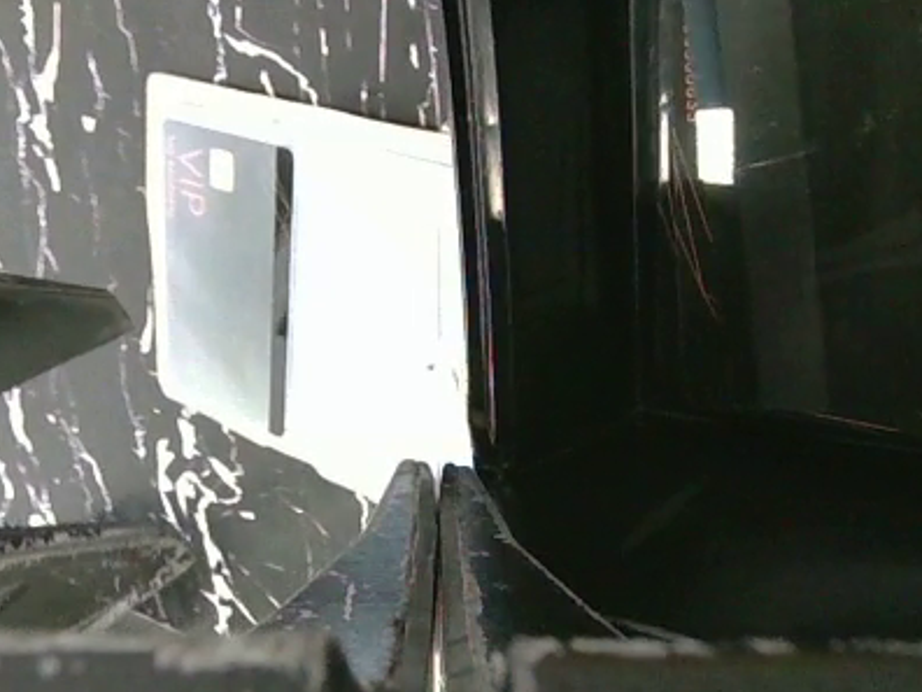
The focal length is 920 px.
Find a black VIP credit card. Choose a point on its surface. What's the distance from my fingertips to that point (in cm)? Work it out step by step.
Where the fingertips would meet: pixel (440, 492), depth ≈ 14.9 cm
Black VIP credit card: pixel (222, 187), depth ≈ 26.0 cm
Ahead = object depth - fingertip depth = 26.0 - 14.9 = 11.1 cm
Right of the fingertips ≈ -6.4 cm
Down from the fingertips ≈ -7.2 cm
Distance = sqrt(ahead^2 + right^2 + down^2) = sqrt(11.1^2 + (-6.4)^2 + (-7.2)^2) = 14.7 cm
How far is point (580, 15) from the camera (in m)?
0.17
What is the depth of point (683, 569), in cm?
13.5
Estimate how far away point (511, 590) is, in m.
0.09
